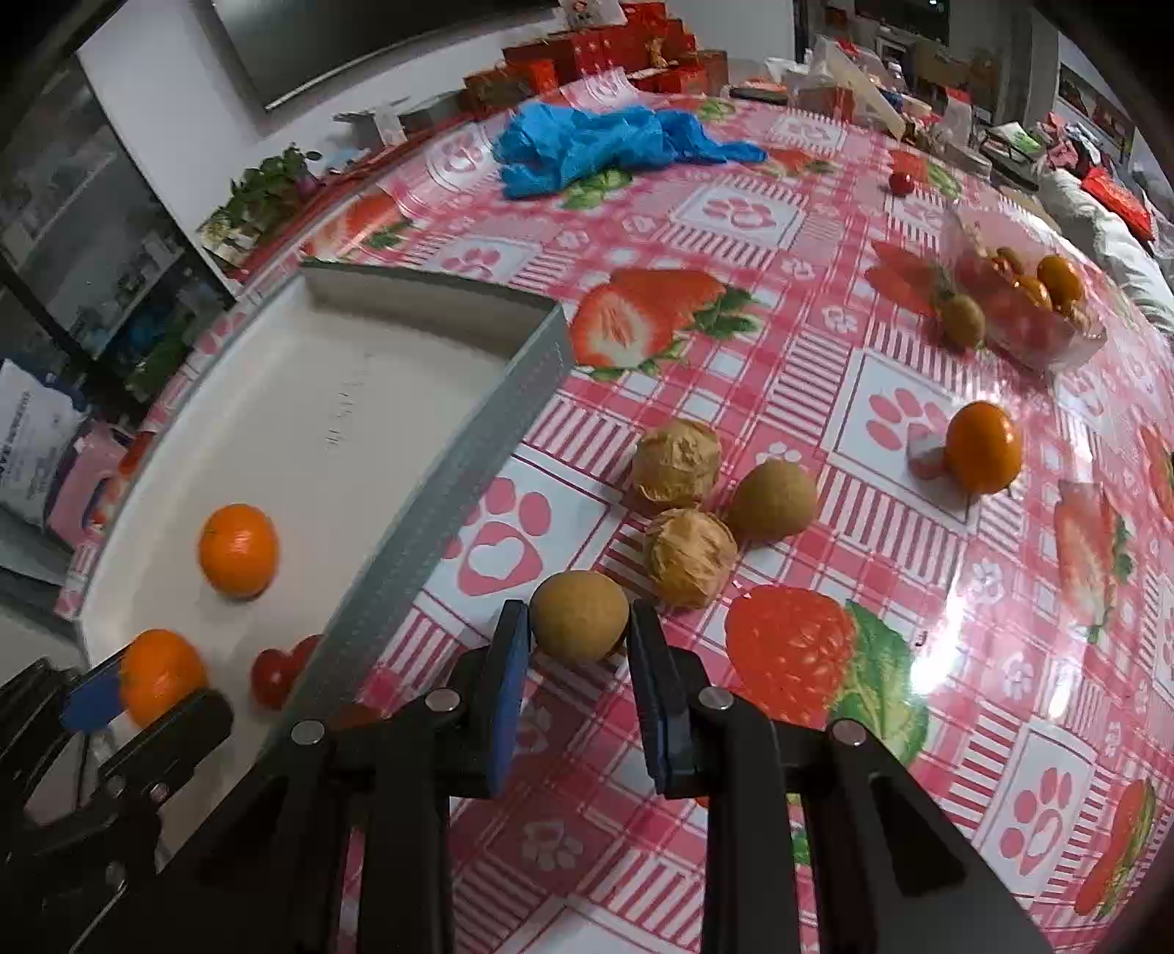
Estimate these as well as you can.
If a laser dot intended for the kiwi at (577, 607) fell on the smooth orange at (238, 541), would the dot be off to the right or left of where it should be? Left.
Suppose a gust pushed the smooth orange at (238, 541) leftward in the camera's view. Would that bring it nearer to the kiwi side to side? No.
